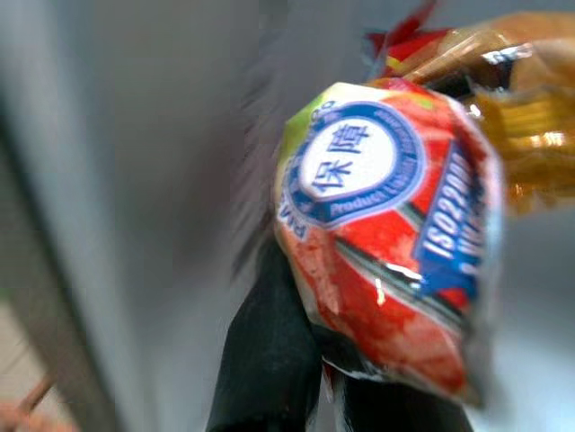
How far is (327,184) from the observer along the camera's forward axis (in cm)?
6.1

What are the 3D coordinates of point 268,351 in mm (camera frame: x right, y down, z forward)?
(-3, 22, 58)

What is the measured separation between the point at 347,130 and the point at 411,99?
0.013 metres

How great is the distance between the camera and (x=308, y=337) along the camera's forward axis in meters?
0.062

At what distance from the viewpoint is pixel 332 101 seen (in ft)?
0.225

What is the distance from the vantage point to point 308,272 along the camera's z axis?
0.061 meters

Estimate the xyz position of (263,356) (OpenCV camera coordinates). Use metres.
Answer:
(-0.004, 0.023, 0.057)

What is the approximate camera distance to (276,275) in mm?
65

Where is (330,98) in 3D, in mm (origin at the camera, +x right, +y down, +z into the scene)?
(8, -21, 70)

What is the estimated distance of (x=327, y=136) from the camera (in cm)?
6.5

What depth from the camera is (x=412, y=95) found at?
0.214ft

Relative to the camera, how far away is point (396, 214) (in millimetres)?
57

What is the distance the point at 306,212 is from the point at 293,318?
0.059 ft

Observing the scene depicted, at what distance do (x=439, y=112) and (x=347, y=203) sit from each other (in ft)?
0.076

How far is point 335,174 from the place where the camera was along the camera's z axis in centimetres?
6.2
